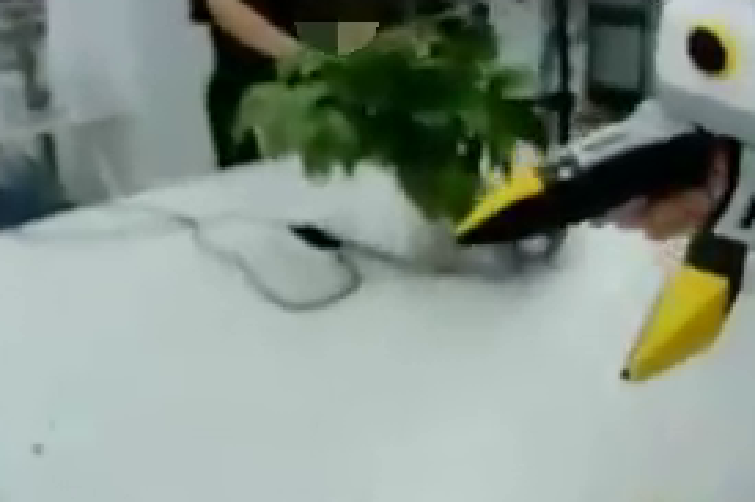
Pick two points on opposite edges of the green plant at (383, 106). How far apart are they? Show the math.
Actual span ≈ 20.0 cm
Edges: (366, 43), (411, 202)
Apparent span = √((411 - 366)² + (202 - 43)²) = 165 px
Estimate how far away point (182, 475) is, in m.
0.368
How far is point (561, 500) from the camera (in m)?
0.323
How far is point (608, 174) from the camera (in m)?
0.240
